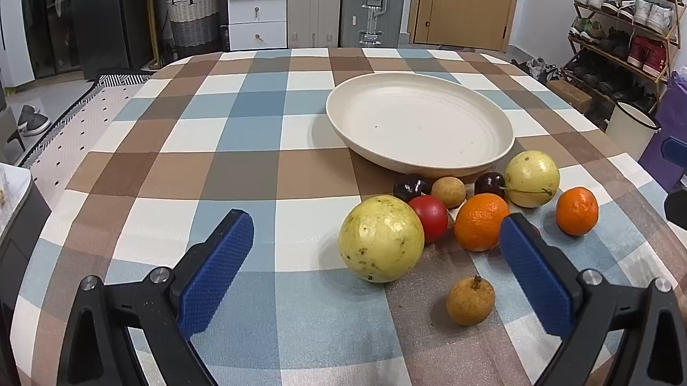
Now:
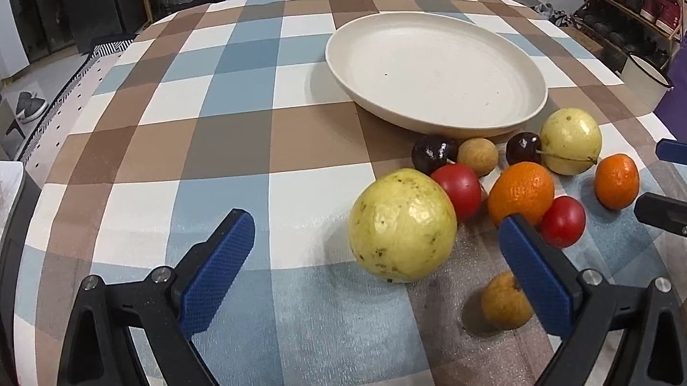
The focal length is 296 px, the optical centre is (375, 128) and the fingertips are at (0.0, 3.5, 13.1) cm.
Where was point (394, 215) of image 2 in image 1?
[373, 223]
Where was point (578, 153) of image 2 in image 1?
[533, 187]
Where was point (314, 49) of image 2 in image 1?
[316, 103]
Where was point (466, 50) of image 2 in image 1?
[447, 106]
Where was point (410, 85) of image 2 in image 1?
[396, 136]
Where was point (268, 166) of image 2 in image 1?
[275, 195]
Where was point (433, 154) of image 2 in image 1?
[410, 188]
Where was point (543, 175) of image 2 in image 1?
[498, 202]
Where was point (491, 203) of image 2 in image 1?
[456, 227]
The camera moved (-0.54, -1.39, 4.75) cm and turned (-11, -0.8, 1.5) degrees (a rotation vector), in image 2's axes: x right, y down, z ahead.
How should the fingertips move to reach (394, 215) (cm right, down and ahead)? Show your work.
Same point in image 1: (373, 223)
Lens distortion: small
Without the rotation = (373, 223) rotated by (11, 0.8, -1.5) degrees = (379, 163)
Shift in y = 163 - 215 = -52 px
Pixels from centre = 163 - 128 = 35 px
Depth = (focal length * move down - pixels from centre * move ahead) / shift = (296 * (-1.39) - 35 * 4.75) / (-52) = (-411.44 - 166.25) / (-52) = -577.69 / (-52) = 11.1 cm
Right of the camera = (x - centre x) * depth / focal length = (394 - 375) * 11.1 / 296 = 0.7 cm
Down from the camera = (y - centre y) * depth / focal length = (215 - 128) * 11.1 / 296 = 3.3 cm
From the fingertips = (right, down, depth) - fingertips = (0.7, 3.3, 11.1) - (0.0, 3.5, 13.1) = (0.7, -0.2, -2.0) cm
Would the fingertips close on that exact spot? yes
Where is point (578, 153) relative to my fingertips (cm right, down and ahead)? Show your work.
Same point in image 1: (533, 187)
Lens distortion: too large to triangulate
Depth ≈ 16.8 cm
Right of the camera ≈ 13.9 cm
Down from the camera ≈ 1.8 cm
From the fingertips = (right, down, depth) - fingertips = (13.9, 1.8, 16.8) - (0.0, 3.5, 13.1) = (13.9, -1.7, 3.7) cm
Would the fingertips close on that exact spot? no
